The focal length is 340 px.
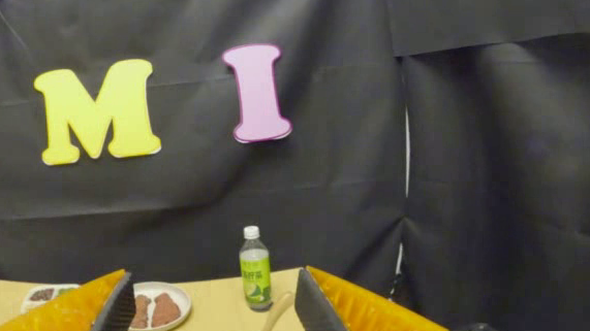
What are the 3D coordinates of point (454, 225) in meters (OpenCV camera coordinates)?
(0.479, 0.199, 0.881)

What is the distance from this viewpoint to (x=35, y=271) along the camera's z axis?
29.72 inches

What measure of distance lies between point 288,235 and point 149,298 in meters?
0.47

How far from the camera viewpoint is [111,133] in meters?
0.81

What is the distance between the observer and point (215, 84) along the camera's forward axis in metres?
0.89

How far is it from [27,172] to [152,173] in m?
0.39

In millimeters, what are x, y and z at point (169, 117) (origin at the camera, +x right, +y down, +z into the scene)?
(-344, -153, 861)

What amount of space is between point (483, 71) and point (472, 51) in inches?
2.65

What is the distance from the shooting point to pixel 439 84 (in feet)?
2.86

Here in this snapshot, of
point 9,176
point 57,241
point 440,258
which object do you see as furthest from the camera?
point 440,258

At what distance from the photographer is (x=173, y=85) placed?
2.793ft

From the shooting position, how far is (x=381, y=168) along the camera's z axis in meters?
1.04

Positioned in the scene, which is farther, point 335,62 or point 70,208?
point 335,62

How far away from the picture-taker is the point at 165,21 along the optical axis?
2.655 ft

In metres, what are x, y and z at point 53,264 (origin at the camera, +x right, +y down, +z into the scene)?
(-0.716, 0.371, 0.776)

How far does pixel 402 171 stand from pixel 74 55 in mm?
1088

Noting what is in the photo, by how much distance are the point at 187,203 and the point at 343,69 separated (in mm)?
652

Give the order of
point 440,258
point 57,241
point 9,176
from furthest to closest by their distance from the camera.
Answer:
point 440,258 → point 57,241 → point 9,176

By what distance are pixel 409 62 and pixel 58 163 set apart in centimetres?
111.6

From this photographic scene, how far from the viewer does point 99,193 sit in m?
0.81

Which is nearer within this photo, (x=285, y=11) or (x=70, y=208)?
(x=70, y=208)

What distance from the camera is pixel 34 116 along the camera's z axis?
70.9cm
